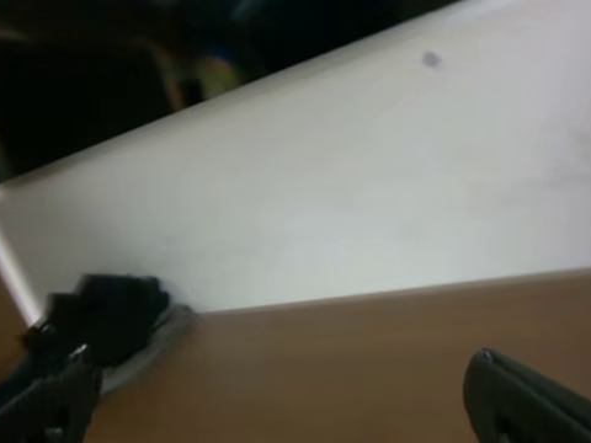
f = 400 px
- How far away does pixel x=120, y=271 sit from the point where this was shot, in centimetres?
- 86.0 cm
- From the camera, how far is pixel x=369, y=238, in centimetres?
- 64.9 cm
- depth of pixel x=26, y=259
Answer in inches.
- 37.8 in
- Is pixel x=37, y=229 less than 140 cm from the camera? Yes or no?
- yes
